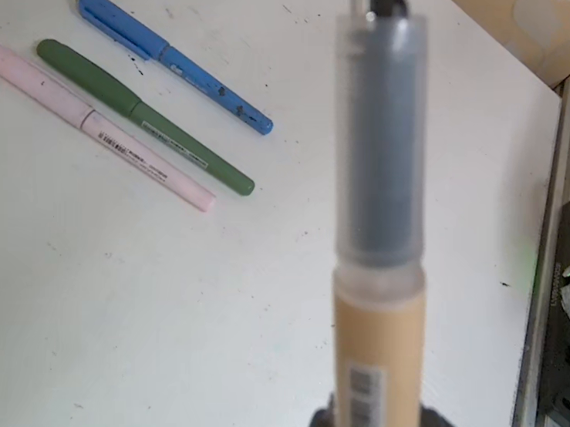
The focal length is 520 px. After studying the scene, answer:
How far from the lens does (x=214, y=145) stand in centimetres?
33.3

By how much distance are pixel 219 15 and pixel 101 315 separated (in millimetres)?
217

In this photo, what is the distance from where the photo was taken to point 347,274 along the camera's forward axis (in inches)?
2.49

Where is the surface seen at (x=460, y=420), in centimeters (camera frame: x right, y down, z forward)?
(11.0, 11.7, 31.8)

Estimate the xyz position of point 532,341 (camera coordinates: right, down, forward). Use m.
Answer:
(0.184, 0.088, 0.367)

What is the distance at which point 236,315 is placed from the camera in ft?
0.963

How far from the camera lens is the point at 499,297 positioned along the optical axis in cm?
37.4

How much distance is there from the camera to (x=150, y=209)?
301 millimetres

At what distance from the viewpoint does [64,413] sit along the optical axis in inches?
9.77

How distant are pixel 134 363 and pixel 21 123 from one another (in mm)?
130

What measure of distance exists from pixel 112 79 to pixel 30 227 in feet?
0.295

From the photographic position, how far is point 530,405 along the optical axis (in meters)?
0.340

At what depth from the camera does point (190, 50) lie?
1.175 feet

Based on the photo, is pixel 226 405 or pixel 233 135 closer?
pixel 226 405

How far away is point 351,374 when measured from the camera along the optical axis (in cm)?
6.7

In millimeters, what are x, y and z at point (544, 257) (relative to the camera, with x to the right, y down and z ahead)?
(220, 35, 412)

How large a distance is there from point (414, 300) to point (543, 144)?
0.498 metres

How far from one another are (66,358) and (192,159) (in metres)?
0.116

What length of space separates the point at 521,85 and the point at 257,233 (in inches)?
14.37
